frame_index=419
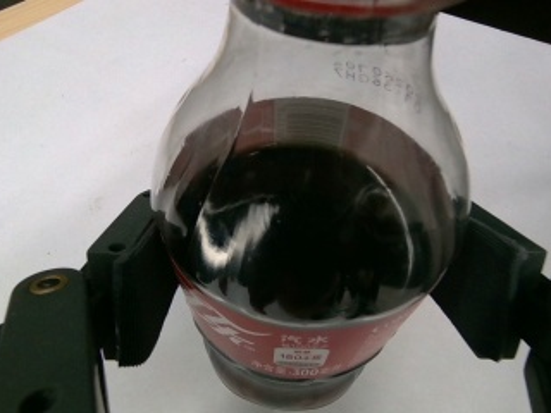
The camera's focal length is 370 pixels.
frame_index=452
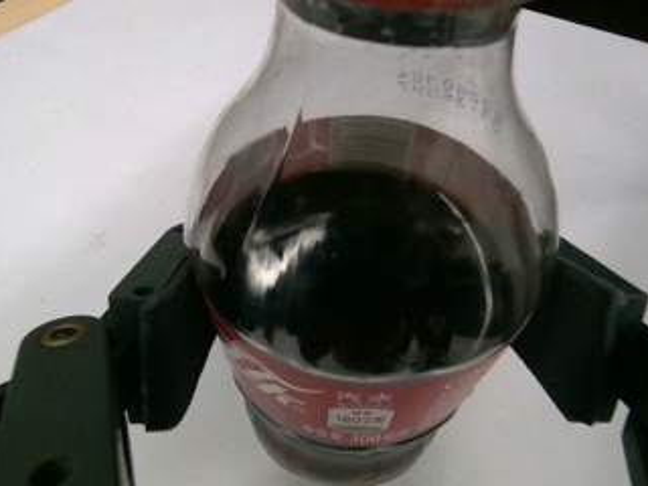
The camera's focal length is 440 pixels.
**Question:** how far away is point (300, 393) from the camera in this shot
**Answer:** ~78 millimetres

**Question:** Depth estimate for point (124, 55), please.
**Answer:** ~327 millimetres

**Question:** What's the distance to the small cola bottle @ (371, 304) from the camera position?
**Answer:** ~68 millimetres

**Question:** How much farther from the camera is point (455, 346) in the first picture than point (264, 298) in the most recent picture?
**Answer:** 119 millimetres

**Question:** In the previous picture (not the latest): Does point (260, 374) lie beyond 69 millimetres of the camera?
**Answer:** yes

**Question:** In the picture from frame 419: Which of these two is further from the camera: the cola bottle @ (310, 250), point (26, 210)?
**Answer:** point (26, 210)

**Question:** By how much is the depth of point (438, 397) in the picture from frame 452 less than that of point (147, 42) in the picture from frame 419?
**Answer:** 263 millimetres

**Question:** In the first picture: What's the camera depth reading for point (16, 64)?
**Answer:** ~310 millimetres

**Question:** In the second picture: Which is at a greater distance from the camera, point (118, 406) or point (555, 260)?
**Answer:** point (555, 260)

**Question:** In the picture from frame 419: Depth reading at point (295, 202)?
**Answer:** ~66 millimetres

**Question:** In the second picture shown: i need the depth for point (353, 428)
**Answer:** ~83 millimetres

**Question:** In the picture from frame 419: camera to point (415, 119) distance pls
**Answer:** ~66 millimetres

